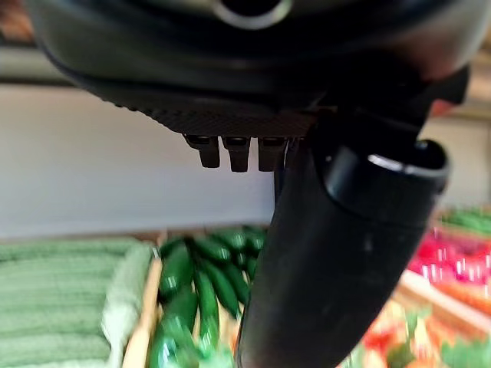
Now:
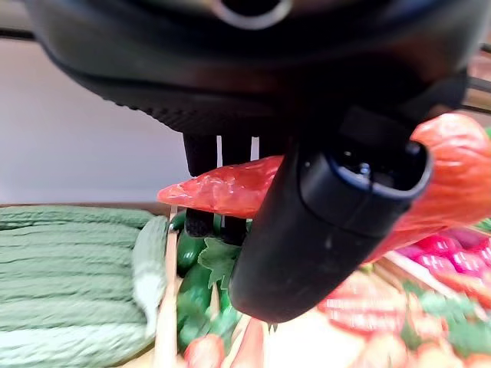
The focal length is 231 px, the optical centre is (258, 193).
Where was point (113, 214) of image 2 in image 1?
[97, 242]
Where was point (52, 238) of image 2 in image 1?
[32, 270]
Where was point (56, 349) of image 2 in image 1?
out of view
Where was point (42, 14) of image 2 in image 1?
on the gripper
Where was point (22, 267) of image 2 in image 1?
out of view
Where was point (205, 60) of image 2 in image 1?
on the gripper
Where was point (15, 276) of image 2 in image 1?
out of view
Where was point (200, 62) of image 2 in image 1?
on the gripper
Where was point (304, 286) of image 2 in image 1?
on the gripper
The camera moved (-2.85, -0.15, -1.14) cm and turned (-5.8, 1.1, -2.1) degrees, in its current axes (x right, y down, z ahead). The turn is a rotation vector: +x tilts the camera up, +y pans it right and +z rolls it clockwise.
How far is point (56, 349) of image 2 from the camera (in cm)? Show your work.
Match in image 1: out of view, so can't triangulate
Depth: about 19.3 cm
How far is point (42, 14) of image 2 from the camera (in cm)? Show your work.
Match in image 1: it moves with the camera, so can't triangulate
Depth: about 4.1 cm
